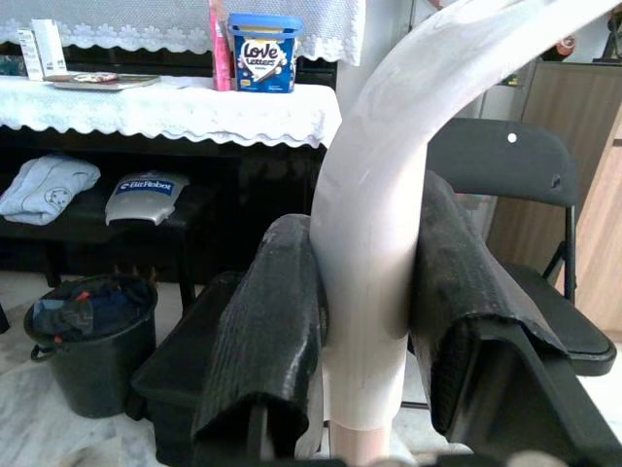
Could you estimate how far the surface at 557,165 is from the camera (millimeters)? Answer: 864
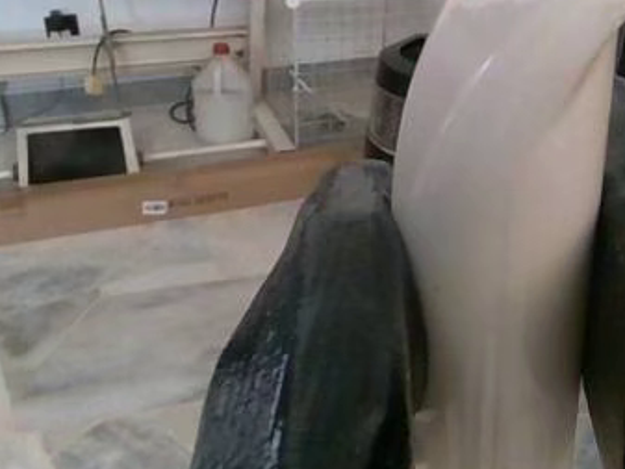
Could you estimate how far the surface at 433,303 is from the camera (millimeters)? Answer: 74
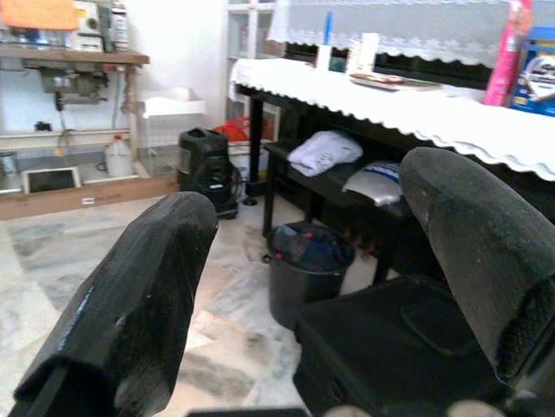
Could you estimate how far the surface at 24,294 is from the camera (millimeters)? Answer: 1144
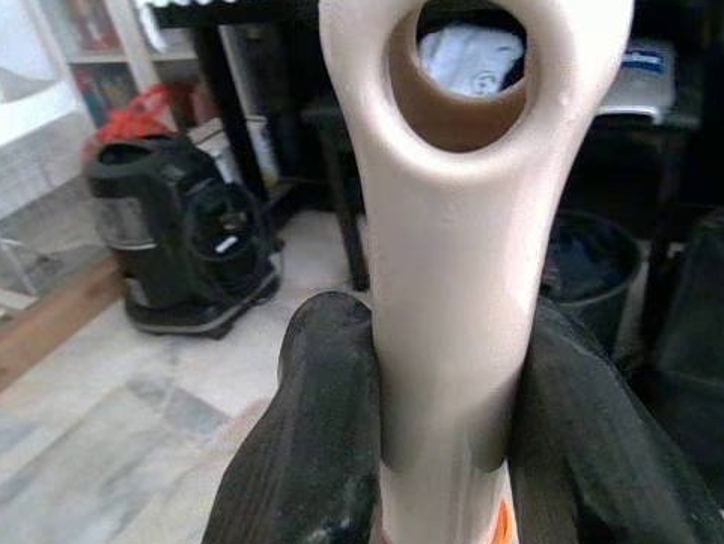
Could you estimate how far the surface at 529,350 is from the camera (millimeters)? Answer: 79
